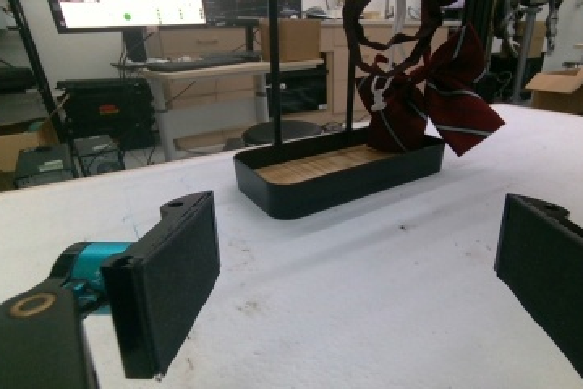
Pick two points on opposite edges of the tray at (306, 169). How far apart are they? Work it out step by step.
Real span ≈ 19.8 cm
Opposite edges: (242, 189), (442, 151)
Span in the image = sqrt((442 - 242)^2 + (189 - 151)^2) = 204 px
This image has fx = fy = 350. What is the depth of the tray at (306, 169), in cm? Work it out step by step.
Depth = focal length * real span / span in the image = 350 * 19.8 / 204 = 34.0 cm
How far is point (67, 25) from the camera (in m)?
1.219
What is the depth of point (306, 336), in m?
0.168
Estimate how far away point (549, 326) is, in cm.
7.4
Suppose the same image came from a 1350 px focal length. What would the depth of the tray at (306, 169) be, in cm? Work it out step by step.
Depth = focal length * real span / span in the image = 1350 * 19.8 / 204 = 131.0 cm
